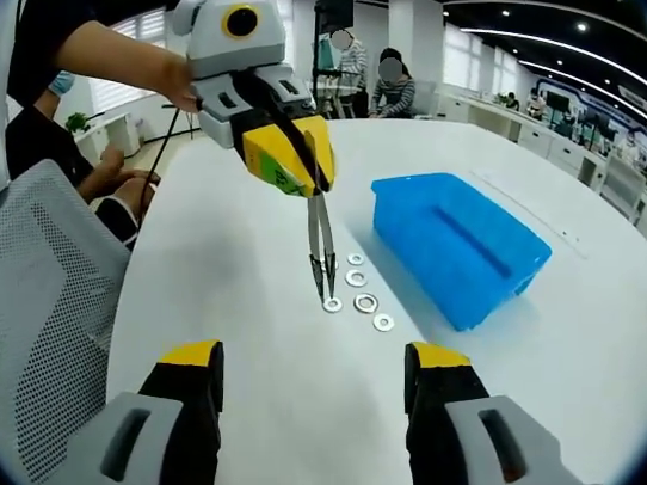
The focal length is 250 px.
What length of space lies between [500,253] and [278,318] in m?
0.226

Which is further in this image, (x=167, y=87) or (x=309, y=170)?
(x=167, y=87)

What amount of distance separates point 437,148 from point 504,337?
0.496 m

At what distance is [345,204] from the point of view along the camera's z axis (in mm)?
309

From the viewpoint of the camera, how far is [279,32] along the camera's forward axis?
139mm

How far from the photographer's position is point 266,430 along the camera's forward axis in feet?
0.373

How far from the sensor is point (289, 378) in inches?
5.63

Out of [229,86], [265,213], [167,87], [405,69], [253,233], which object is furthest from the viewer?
[405,69]

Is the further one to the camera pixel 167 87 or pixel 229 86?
pixel 167 87

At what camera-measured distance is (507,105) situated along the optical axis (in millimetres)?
3448

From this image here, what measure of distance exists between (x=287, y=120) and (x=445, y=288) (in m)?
0.161

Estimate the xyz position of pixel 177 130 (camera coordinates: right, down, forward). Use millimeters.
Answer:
(-2429, -1836, 3380)

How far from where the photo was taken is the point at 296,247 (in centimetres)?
24.4

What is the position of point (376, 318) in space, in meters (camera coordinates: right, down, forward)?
(0.040, 0.057, 0.180)

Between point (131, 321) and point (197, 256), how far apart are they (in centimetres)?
9.5

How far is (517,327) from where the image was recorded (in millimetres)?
160

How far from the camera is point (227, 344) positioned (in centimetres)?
15.9
